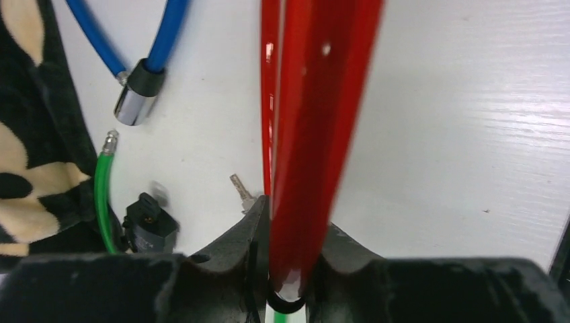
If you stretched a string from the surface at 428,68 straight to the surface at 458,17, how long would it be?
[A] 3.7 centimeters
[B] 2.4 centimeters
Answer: B
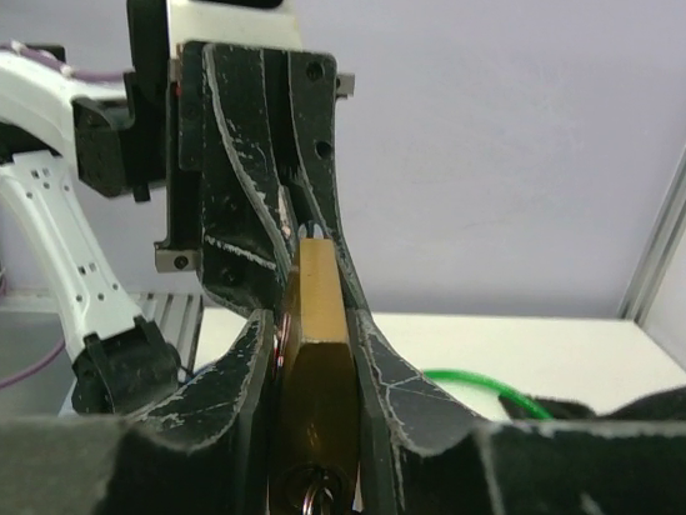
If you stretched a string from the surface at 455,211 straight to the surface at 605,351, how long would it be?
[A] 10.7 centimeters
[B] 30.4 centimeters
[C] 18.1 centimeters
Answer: B
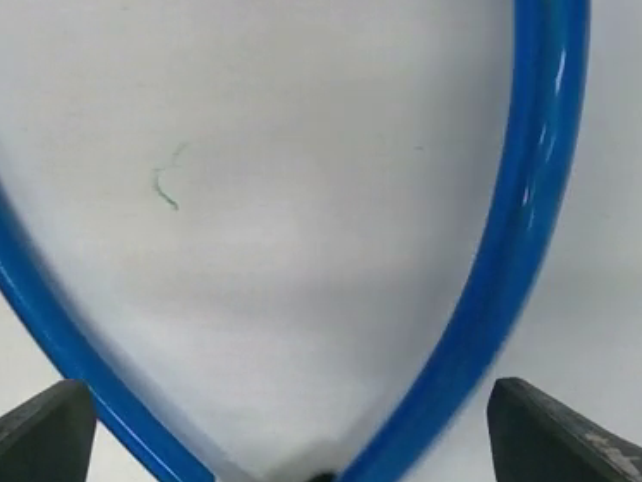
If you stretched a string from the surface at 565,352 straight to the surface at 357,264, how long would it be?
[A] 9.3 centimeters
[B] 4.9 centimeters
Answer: B
